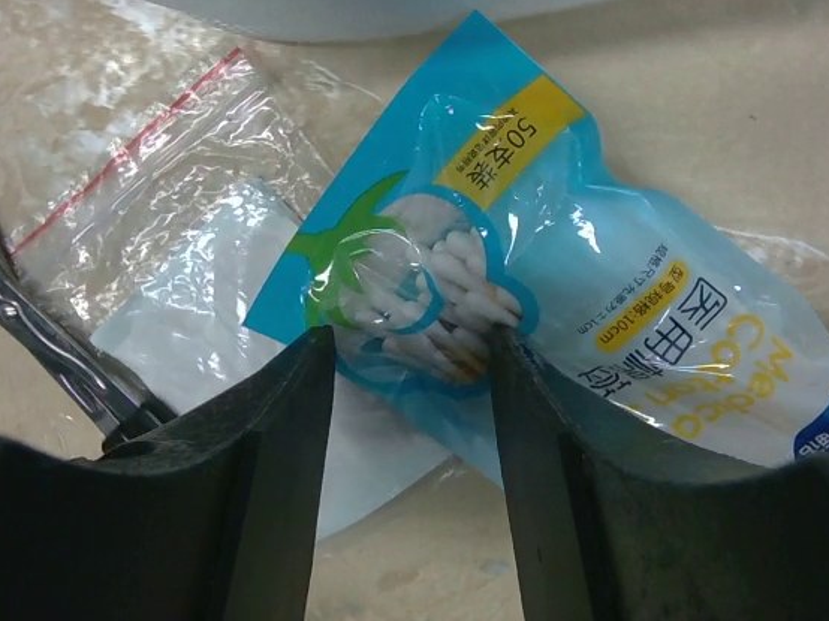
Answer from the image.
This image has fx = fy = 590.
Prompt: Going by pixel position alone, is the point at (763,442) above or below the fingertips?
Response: below

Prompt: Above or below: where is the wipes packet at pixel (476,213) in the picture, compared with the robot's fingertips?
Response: above

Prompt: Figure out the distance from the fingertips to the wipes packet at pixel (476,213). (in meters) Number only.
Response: 0.039

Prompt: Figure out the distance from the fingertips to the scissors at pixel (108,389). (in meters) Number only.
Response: 0.090

